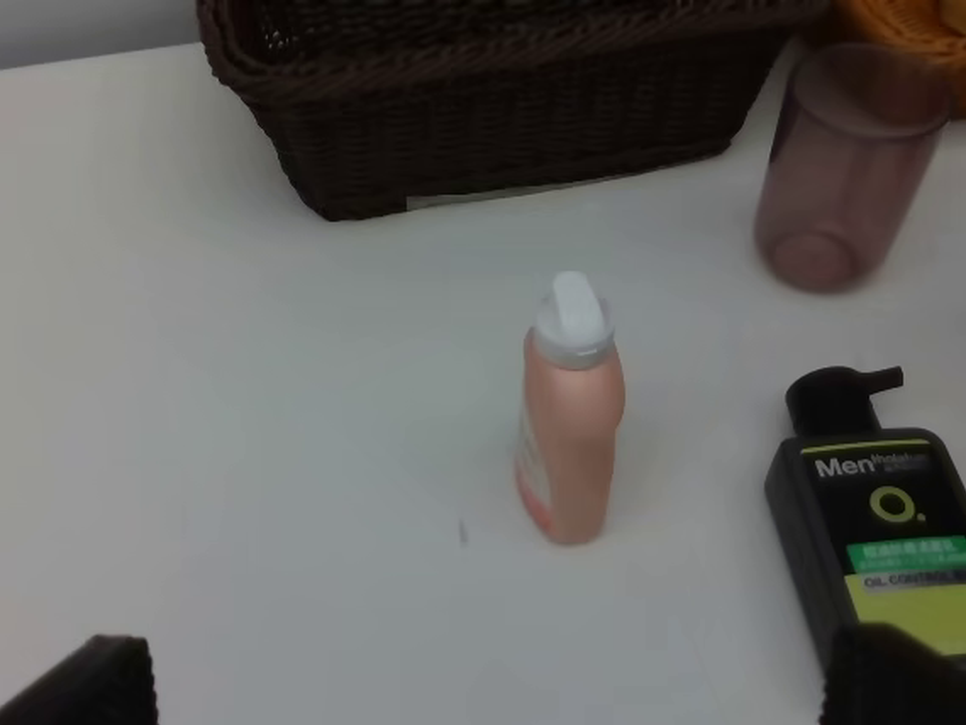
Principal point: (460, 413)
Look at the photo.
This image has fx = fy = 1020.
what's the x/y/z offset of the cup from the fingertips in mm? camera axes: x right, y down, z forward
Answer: [157, -131, 310]
